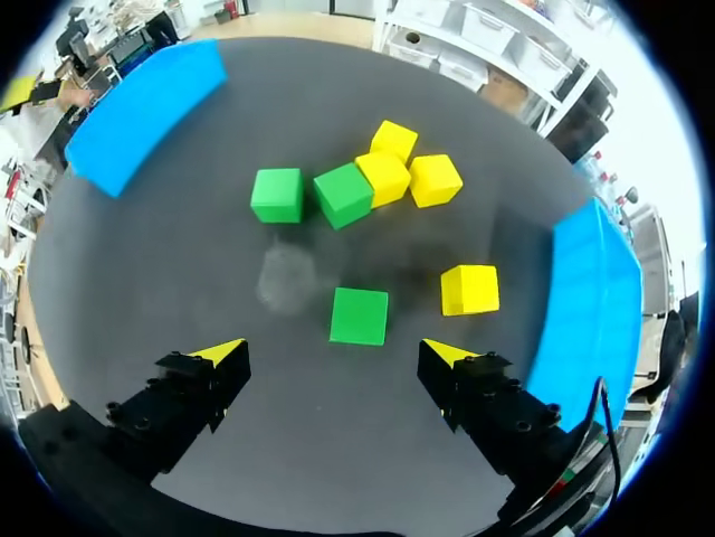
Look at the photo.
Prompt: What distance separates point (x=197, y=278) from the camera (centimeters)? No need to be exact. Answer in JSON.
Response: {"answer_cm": 15}

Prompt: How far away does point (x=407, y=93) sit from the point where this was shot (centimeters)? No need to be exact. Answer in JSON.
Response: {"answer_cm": 21}

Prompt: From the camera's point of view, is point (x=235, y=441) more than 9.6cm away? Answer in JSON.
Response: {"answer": true}

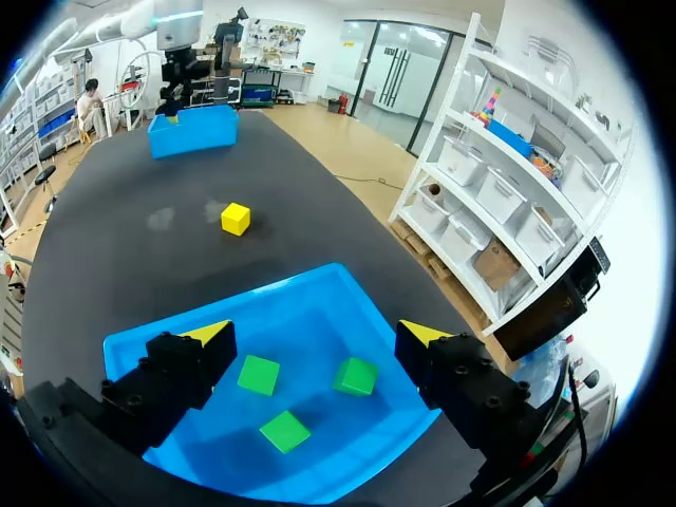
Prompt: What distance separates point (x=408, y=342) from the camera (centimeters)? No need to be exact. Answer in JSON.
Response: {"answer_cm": 10}

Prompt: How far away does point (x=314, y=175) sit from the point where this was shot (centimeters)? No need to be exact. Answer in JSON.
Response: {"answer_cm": 44}

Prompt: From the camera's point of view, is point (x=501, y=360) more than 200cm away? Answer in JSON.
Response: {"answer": false}

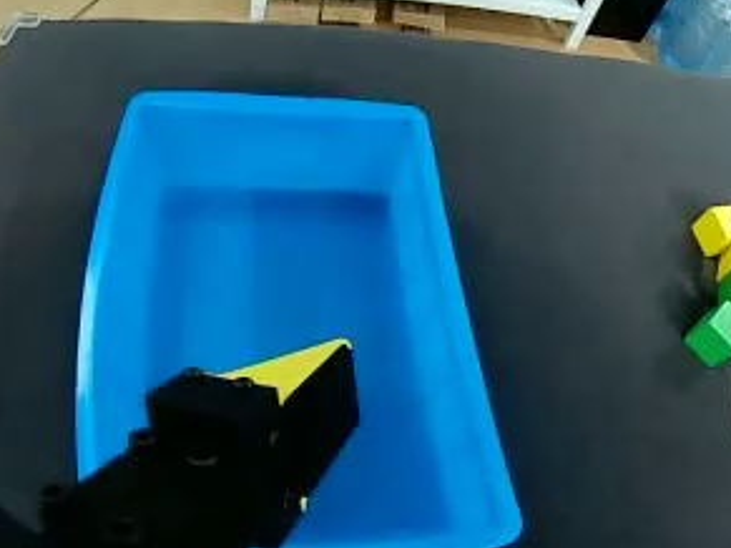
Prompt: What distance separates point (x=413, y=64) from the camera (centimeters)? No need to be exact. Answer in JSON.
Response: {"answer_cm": 40}

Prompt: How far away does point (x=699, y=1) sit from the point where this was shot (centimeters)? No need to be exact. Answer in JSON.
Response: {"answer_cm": 144}

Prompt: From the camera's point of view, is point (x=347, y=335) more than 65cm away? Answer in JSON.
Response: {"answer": false}

